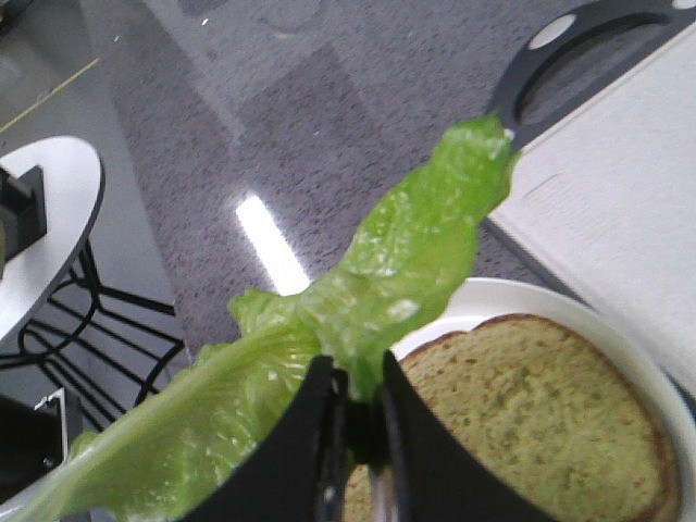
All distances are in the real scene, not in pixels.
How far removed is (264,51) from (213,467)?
49.3 cm

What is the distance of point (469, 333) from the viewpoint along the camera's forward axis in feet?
0.83

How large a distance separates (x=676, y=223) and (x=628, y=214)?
0.071 ft

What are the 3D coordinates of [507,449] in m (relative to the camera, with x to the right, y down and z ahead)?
(0.063, 0.078, 0.210)

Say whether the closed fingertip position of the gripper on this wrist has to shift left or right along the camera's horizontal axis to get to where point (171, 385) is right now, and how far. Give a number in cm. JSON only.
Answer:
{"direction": "left", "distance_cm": 5.1}

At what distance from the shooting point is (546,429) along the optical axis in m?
0.21

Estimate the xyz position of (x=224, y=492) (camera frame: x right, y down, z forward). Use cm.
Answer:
(-1.5, 3.1, 6.8)

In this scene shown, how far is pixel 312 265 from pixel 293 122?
0.16 m

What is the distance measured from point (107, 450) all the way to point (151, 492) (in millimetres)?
16

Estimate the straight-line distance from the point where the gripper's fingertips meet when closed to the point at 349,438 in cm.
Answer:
1.0

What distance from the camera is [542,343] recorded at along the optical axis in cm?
23.4

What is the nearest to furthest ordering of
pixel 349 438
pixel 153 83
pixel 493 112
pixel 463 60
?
pixel 349 438
pixel 493 112
pixel 463 60
pixel 153 83

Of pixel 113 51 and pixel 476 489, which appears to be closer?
pixel 476 489

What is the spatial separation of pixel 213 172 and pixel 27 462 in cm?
29.2

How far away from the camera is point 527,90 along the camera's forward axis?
0.35 meters

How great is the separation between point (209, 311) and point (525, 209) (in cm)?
21.7

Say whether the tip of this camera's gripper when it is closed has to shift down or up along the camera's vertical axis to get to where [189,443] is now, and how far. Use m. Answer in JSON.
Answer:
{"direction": "down", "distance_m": 0.020}

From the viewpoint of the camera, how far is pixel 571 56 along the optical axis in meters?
0.36

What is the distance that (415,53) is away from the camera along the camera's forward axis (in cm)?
44.4

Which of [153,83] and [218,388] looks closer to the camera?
[218,388]

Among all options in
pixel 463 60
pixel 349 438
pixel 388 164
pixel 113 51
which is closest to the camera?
pixel 349 438

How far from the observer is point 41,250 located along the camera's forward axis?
0.81 meters

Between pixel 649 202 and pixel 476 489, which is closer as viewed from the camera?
pixel 476 489

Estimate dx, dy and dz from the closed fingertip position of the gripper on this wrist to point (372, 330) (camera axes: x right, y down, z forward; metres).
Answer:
(0.003, -0.014, 0.000)

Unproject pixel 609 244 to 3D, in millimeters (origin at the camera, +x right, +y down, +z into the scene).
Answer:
(132, -2, 269)

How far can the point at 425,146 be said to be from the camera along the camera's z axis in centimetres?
37.5

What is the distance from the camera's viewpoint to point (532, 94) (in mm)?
357
